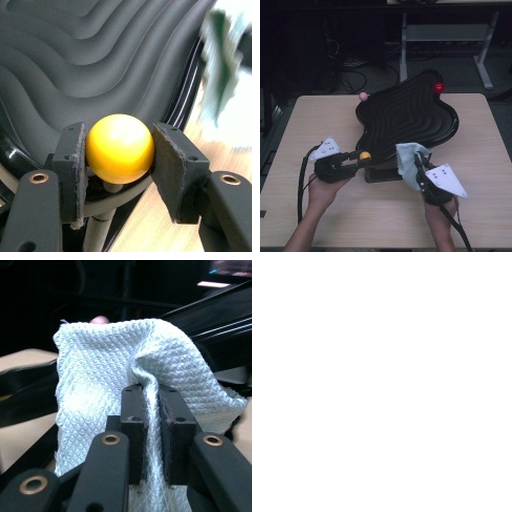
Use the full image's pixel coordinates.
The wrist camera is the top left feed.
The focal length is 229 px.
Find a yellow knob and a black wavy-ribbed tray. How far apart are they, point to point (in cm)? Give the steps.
Yellow knob: at (119, 148), depth ≈ 9.0 cm
Black wavy-ribbed tray: at (50, 52), depth ≈ 18.2 cm
Gap in the image plane ≈ 8.3 cm
Depth gap = 18.2 − 9.0 = 9.2 cm
Total distance = √(gap in the image plane² + depth gap²) = √(8.3² + 9.2²) = 12.4 cm
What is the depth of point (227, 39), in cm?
16.2
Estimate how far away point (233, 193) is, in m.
0.062
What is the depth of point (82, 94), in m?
0.166
